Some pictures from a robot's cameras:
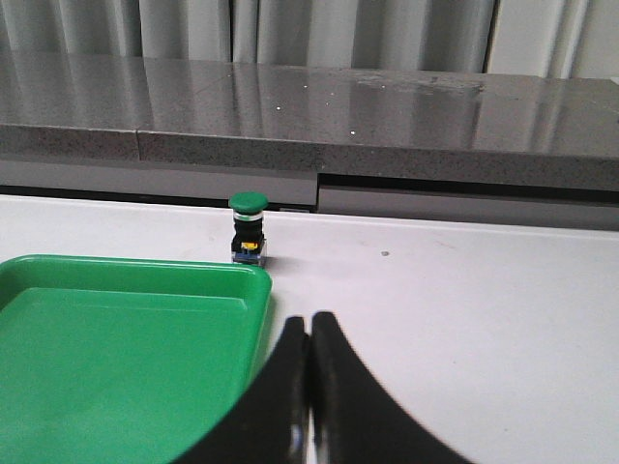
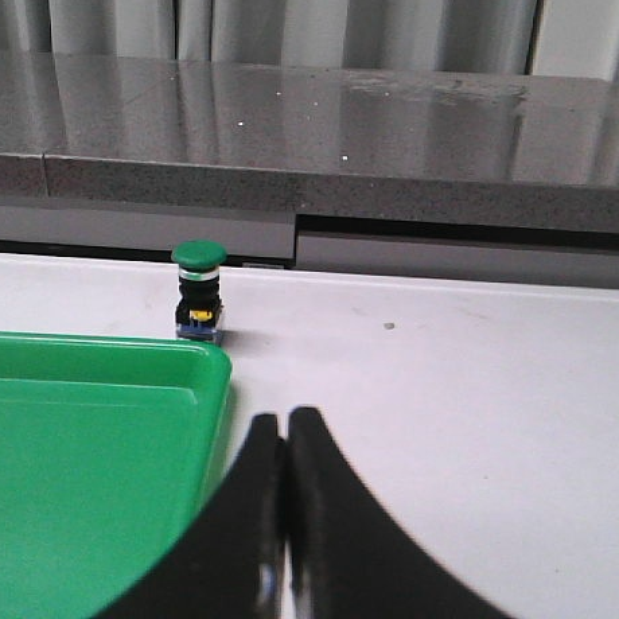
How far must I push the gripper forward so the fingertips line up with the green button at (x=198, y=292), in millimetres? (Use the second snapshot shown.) The along-axis distance from the fingertips to the green button at (x=198, y=292) works out to 333 millimeters.
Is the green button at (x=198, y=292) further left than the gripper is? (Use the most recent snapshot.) Yes
